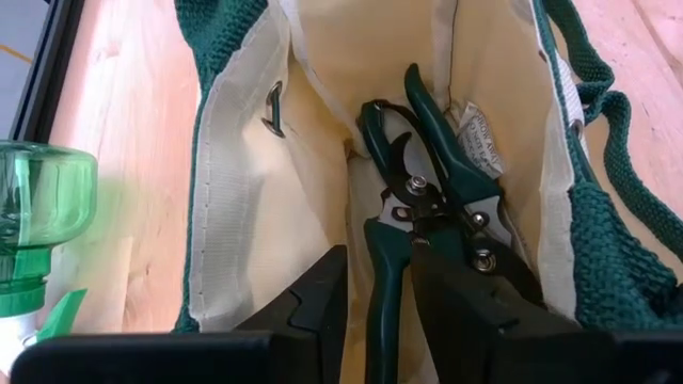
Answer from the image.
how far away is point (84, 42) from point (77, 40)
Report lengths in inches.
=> About 0.5 inches
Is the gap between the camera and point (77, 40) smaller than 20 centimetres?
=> No
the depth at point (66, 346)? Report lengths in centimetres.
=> About 3.5 centimetres
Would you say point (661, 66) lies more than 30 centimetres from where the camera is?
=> No
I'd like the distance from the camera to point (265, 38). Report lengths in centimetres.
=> About 9.8 centimetres
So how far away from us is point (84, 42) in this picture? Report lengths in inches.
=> About 14.3 inches
